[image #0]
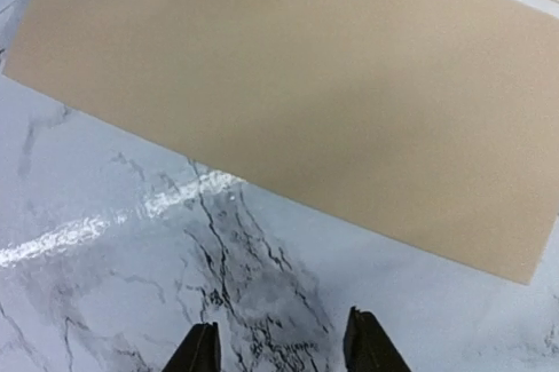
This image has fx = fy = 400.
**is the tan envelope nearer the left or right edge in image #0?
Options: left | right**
right

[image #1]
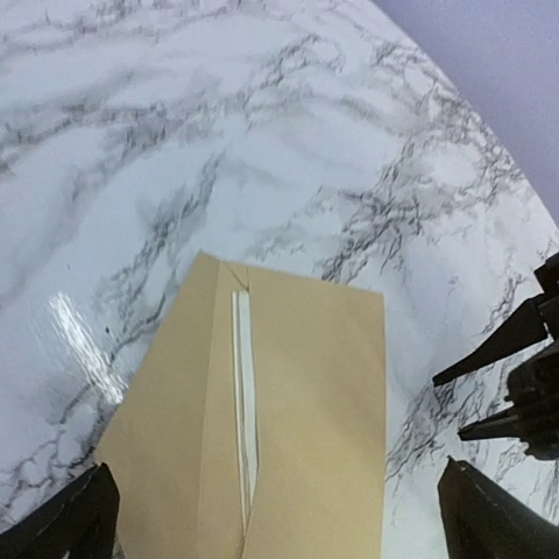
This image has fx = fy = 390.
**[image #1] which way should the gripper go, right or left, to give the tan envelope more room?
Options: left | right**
right

